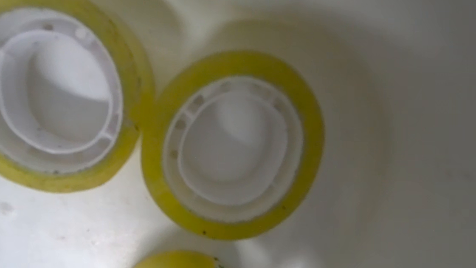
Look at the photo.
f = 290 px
how far away is the yellow roll near 266,72 from the camera in this shot
Answer:
2.7 in.
is the yellow roll near 266,72 thinner than 4 in across
Answer:
Yes.
